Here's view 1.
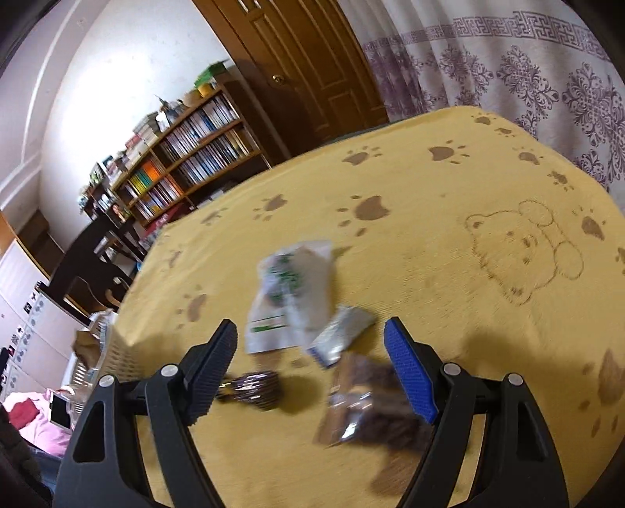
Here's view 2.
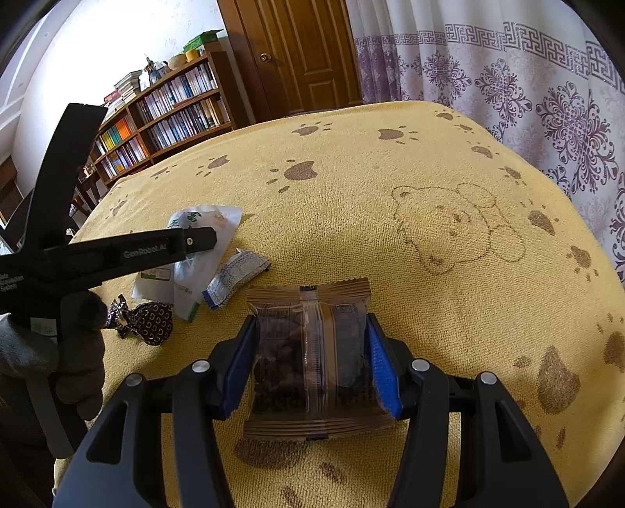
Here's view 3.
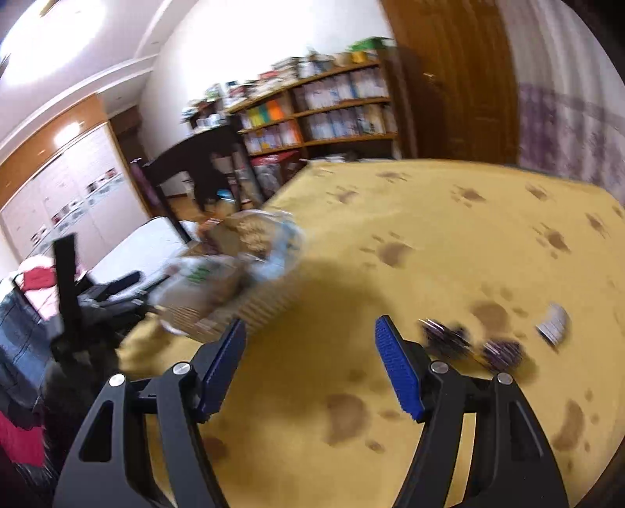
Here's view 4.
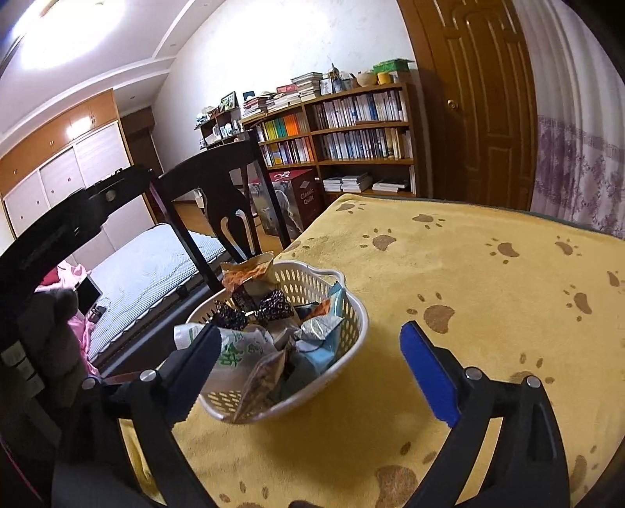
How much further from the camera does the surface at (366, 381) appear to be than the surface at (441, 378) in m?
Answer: 0.144
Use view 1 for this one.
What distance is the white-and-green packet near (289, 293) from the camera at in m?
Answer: 0.192
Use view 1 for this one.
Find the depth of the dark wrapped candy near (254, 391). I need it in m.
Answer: 0.144
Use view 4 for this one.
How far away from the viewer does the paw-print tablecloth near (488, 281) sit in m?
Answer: 0.265
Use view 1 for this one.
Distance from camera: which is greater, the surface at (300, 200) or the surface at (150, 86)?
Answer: surface at (150, 86)
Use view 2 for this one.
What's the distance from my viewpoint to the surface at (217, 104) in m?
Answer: 1.254
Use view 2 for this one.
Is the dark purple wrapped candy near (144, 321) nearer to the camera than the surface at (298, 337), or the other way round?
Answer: surface at (298, 337)
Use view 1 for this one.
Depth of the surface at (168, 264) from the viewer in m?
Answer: 0.398
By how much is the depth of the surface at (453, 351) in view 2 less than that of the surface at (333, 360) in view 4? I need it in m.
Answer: 0.082
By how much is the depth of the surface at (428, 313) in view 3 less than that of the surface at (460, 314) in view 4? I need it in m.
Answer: 0.036
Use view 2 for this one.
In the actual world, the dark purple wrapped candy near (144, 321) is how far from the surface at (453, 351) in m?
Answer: 0.190
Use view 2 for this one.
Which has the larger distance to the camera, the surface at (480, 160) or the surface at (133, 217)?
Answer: surface at (133, 217)
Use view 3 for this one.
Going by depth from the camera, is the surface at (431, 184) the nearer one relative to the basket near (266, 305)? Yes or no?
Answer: No.
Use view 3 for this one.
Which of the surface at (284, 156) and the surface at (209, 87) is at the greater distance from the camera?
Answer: surface at (209, 87)
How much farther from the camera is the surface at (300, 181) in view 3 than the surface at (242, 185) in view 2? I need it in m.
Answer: 0.249
